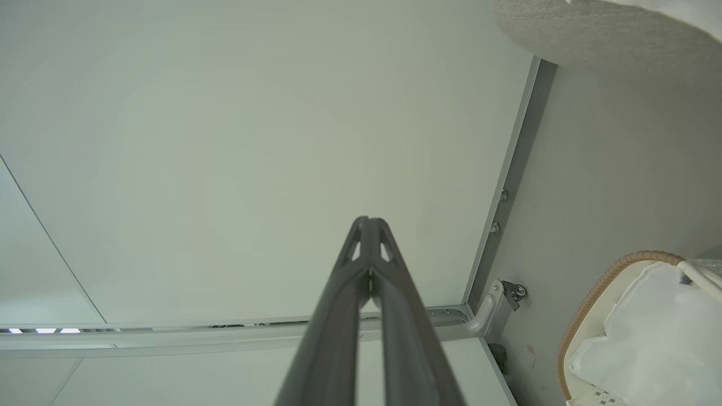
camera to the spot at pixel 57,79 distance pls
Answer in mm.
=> 504
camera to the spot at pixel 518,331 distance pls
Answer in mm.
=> 759
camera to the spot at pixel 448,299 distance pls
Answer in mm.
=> 923
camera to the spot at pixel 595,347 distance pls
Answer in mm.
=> 399
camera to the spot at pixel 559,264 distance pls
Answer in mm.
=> 615
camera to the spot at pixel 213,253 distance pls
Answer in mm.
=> 742
